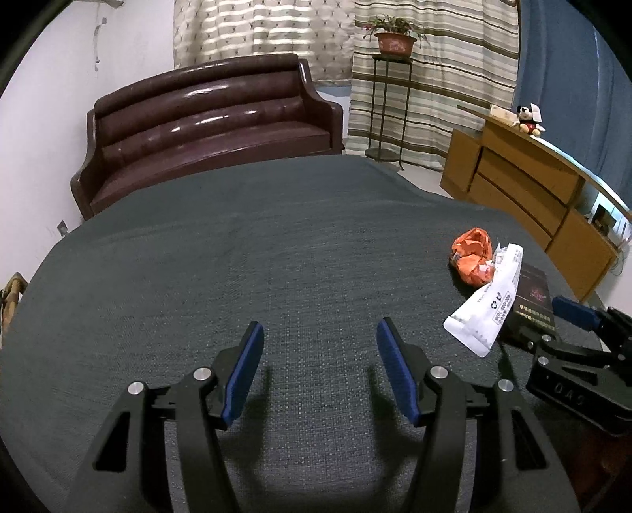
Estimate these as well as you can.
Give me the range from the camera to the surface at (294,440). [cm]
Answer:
10.4 cm from the camera.
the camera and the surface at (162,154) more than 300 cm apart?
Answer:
No.
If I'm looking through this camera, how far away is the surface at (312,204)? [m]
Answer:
It's roughly 0.278 m from the lens.
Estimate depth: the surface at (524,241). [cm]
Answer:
About 23.8 cm from the camera.
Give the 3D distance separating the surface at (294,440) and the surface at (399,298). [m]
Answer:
Looks like 0.124 m.
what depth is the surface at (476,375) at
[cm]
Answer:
The depth is 12.6 cm.
